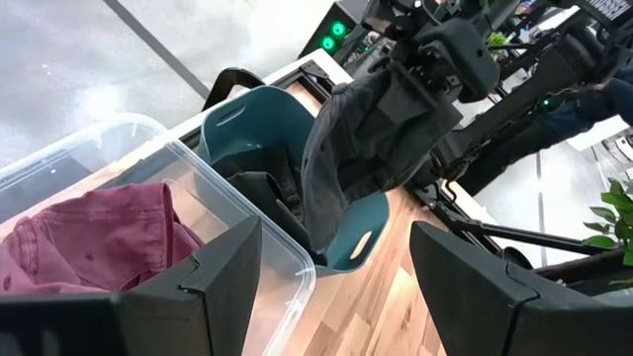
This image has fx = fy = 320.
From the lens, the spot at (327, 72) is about 32.0 in away.
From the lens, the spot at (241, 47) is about 81.0 in away.
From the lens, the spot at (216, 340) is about 2.6 in away.
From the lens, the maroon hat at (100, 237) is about 12.7 in away.
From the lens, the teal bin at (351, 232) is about 20.9 in away.
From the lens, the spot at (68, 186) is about 11.5 in away.
